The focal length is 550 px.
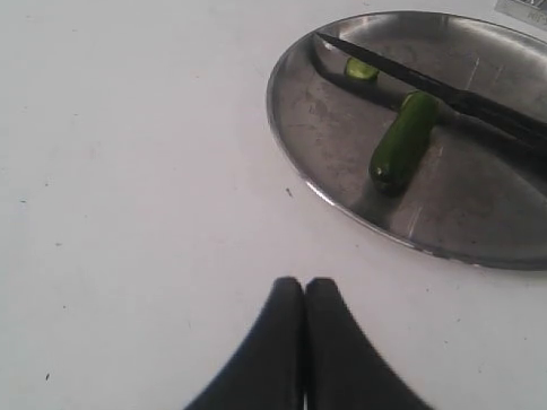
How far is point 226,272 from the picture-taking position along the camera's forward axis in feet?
0.917

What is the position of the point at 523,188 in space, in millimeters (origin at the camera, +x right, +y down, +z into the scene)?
(152, -10, 334)

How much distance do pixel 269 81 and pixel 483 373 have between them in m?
0.232

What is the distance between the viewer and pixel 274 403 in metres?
0.074

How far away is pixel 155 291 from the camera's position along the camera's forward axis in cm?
26.9

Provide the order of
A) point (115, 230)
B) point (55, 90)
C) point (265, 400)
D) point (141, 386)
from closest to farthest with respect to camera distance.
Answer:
1. point (265, 400)
2. point (141, 386)
3. point (115, 230)
4. point (55, 90)

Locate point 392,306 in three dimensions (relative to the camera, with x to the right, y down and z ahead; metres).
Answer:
(0.058, 0.049, 0.271)

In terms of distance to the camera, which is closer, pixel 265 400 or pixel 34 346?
pixel 265 400

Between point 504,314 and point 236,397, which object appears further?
point 504,314

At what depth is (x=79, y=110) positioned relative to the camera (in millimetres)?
358

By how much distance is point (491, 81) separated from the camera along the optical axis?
16.20 inches

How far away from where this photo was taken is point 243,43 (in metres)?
0.429

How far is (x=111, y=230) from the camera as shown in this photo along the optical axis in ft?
0.959

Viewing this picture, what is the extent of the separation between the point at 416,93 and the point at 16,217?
25.9cm

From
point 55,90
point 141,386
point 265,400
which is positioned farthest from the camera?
point 55,90

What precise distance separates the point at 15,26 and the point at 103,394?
0.309 m

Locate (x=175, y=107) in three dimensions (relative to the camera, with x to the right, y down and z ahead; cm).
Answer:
(-6.4, -6.4, 36.7)

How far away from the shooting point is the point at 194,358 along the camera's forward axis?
0.812 feet

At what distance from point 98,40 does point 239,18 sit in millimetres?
114

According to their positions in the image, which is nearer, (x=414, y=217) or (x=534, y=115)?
(x=414, y=217)

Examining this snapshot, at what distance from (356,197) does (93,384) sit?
0.166 metres

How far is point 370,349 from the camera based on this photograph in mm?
87

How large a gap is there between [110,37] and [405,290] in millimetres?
291
